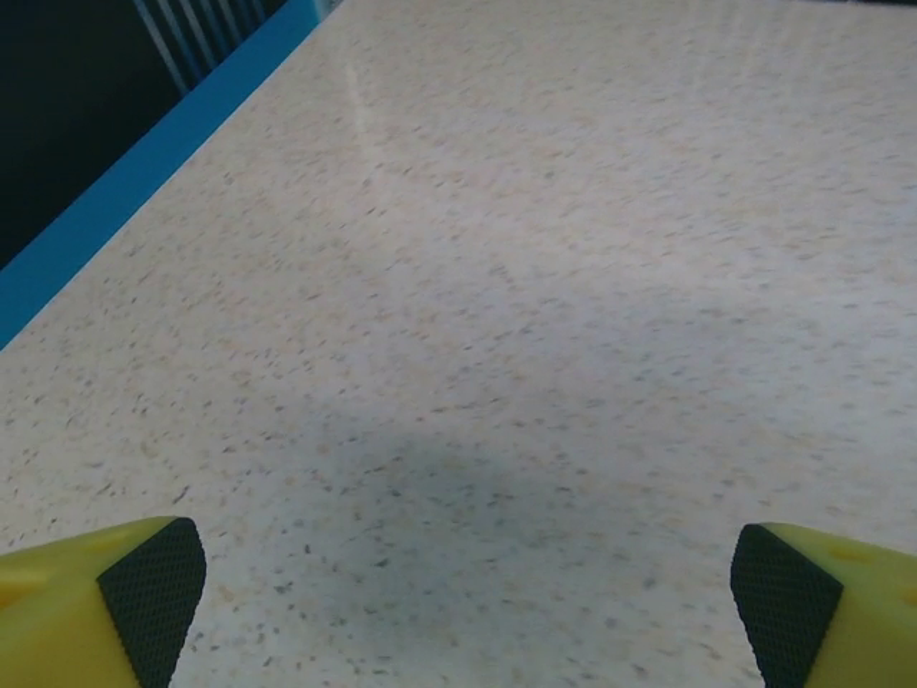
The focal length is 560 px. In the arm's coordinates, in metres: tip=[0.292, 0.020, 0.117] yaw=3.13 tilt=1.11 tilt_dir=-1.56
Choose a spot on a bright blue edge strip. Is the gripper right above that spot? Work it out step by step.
Bright blue edge strip: pixel (75, 237)
Going straight down, the gripper lands at: (480, 647)
Gap right in the image: about -0.236 m
Gap up in the image: about 0.213 m
Image right, in the arm's axes = (cos(yaw), sin(yaw)) = (cos(3.13), sin(3.13)) = (-1.000, 0.012)
Image up, in the arm's axes = (-sin(yaw), cos(yaw)) = (-0.012, -1.000)
Move = gap right * image right + gap up * image up = -0.236 * (-1.000, 0.012) + 0.213 * (-0.012, -1.000) = (0.233, -0.216) m
Target = tip + move = (0.292, 0.020) + (0.233, -0.216) = (0.525, -0.196) m
Distance to move = sqrt(0.233^2 + (-0.216)^2) = 0.318 m
Lined up (within 0.02 m)? 0.318 >= 0.02, so no
